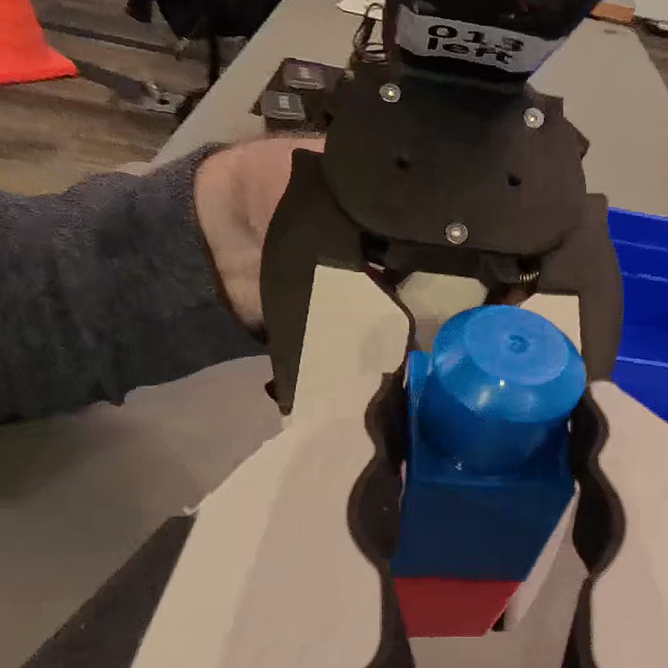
The camera is separated from pixel (455, 279) by 202 millimetres.
The direct distance between pixel (116, 249) and pixel (455, 279) works out to 216 millimetres.
The scene depth at pixel (410, 446) is 124 millimetres.
The vector from pixel (462, 510) to pixel (354, 584) has a length of 51 millimetres.
The camera sees pixel (462, 510) at a depth of 125 millimetres.
Pixel (75, 600) is at a depth of 374 millimetres.
From the viewpoint of this photo, pixel (471, 157) is 199 millimetres away.
From the viewpoint of this photo, pixel (116, 249) is 373 millimetres away.
